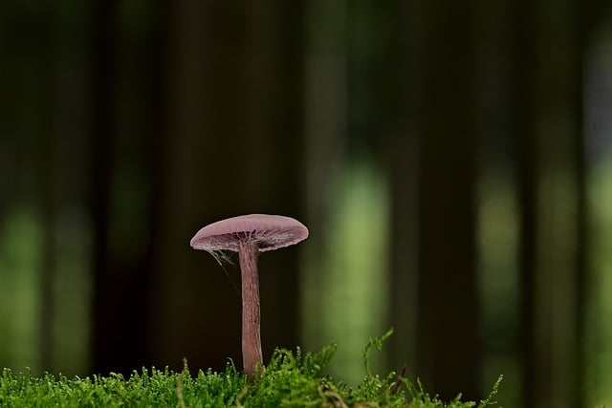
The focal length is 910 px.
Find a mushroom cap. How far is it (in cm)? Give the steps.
Position in the image: (250, 232)
Edge pixels: (191, 238), (307, 228)
Size in the image = √((307 - 191)² + (238 - 228)²) = 116 px
Real size ≈ 3.8 cm
Distance = focal length × real size / size in the image = 910 × 3.8 / 116 = 29.8 cm
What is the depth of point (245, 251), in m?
0.301
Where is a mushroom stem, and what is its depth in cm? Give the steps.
Position in the image: (250, 307)
Edge pixels: (249, 240), (251, 375)
Size in the image = √((251 - 249)² + (375 - 240)²) = 135 px
Real size ≈ 4.5 cm
Distance = focal length × real size / size in the image = 910 × 4.5 / 135 = 30.3 cm
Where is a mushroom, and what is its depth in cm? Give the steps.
Position in the image: (248, 250)
Edge pixels: (248, 375), (250, 214)
Size in the image = √((250 - 248)² + (375 - 214)²) = 161 px
Real size ≈ 5.3 cm
Distance = focal length × real size / size in the image = 910 × 5.3 / 161 = 30.0 cm
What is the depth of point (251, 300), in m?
0.301
